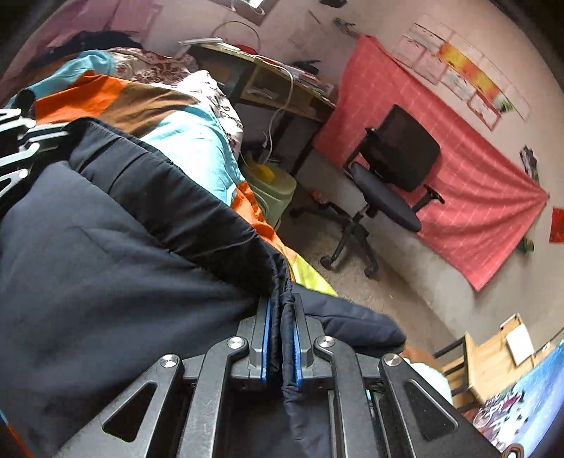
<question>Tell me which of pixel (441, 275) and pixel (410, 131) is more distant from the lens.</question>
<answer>Pixel (441, 275).</answer>
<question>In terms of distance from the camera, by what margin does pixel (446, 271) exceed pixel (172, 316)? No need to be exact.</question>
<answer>About 125 centimetres.</answer>
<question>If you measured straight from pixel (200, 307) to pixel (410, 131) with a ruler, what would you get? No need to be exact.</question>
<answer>About 147 centimetres.</answer>
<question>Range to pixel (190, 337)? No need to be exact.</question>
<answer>About 10 centimetres.</answer>
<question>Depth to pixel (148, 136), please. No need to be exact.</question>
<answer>About 27 centimetres.</answer>
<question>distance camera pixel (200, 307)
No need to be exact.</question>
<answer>About 11 centimetres.</answer>
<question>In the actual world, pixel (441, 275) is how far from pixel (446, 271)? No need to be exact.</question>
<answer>About 6 centimetres.</answer>
